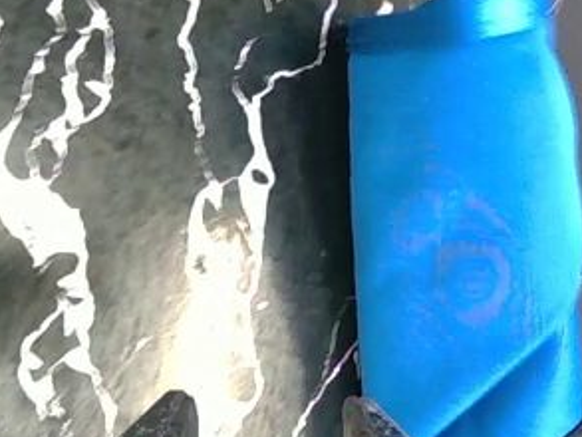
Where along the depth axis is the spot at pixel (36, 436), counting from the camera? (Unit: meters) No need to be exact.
The spot at pixel (36, 436) sits about 0.19 meters away.
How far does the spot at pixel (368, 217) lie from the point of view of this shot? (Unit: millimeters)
That's 225 millimeters.
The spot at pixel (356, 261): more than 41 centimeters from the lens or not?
No
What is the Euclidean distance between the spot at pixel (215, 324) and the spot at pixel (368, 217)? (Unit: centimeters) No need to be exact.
Looks like 5 centimeters.
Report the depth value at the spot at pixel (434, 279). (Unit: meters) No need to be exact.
It's roughly 0.22 meters from the lens.
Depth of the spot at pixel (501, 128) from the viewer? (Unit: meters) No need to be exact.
I'd estimate 0.21 meters.
